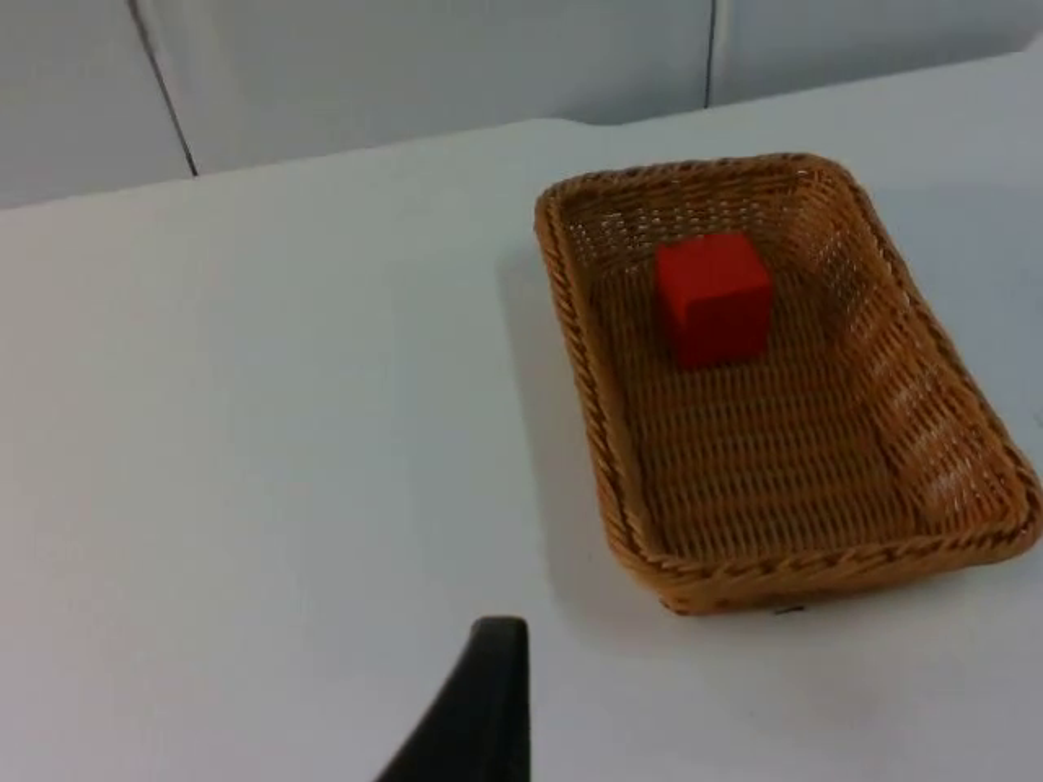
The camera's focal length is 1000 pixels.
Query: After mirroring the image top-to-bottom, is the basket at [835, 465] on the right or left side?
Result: Right.
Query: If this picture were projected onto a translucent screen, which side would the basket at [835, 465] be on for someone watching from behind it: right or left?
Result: Left.
